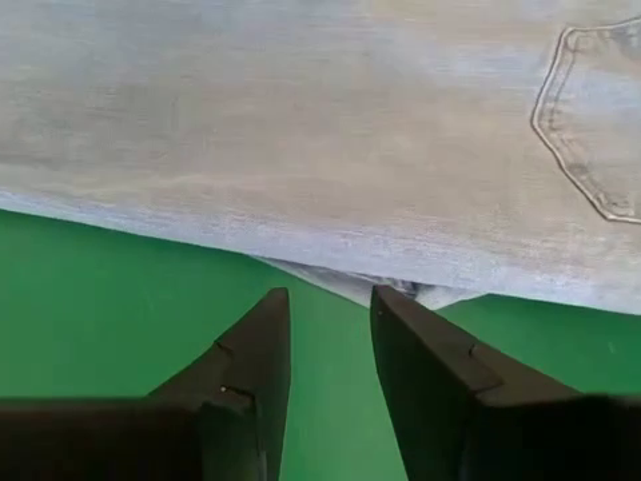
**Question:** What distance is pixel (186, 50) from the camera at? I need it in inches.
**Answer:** I'd estimate 10.9in.

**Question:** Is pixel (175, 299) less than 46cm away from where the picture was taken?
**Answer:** Yes

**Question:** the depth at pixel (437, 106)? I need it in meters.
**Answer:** Its depth is about 0.289m.

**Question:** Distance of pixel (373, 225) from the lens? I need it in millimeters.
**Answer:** About 258mm from the camera.

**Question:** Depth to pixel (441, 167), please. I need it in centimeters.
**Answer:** The depth is 27.7cm.

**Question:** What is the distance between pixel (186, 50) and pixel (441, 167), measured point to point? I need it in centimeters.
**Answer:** That's roughly 18.2cm.

